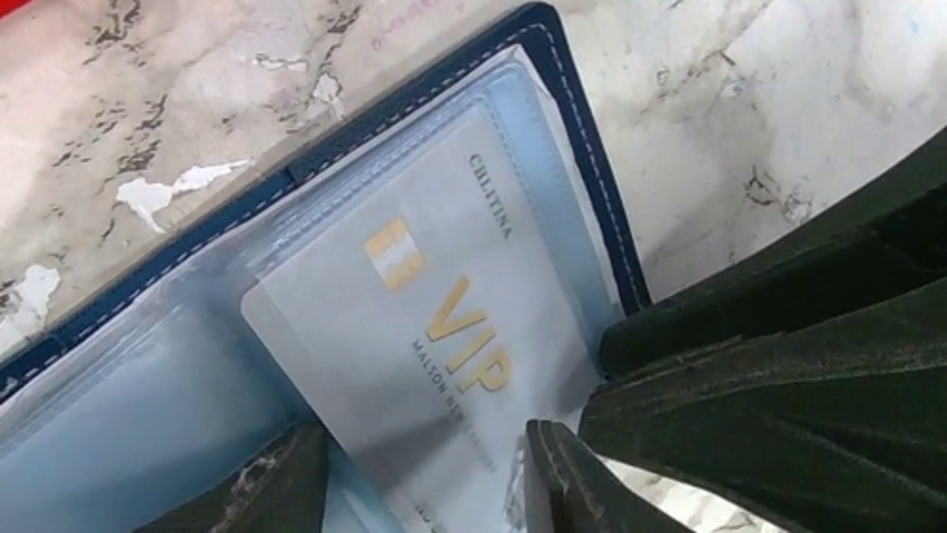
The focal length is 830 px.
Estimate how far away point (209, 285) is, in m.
0.138
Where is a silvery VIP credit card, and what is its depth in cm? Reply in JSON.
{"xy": [411, 319], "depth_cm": 15.5}
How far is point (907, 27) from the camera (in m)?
0.223
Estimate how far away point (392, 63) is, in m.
0.145
